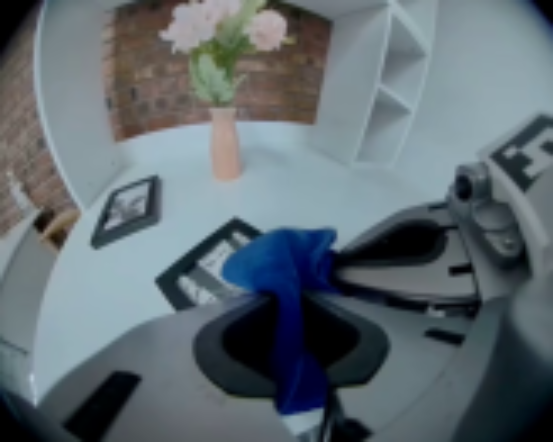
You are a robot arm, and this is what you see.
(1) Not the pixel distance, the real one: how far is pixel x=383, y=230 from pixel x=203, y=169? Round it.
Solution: approx 35 cm
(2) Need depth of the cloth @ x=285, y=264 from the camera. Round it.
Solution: Approximately 10 cm.
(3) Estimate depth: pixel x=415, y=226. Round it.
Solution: Roughly 8 cm from the viewpoint.
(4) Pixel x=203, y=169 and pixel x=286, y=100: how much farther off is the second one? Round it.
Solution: Looks like 16 cm.
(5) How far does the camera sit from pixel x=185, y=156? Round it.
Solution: Depth: 36 cm.
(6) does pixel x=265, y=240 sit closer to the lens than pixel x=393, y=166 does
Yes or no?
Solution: Yes
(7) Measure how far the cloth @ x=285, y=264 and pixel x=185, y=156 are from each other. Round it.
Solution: 44 cm or so.
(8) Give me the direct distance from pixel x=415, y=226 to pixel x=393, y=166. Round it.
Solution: It comes to 63 cm.
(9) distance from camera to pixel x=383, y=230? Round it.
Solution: That's 10 cm.
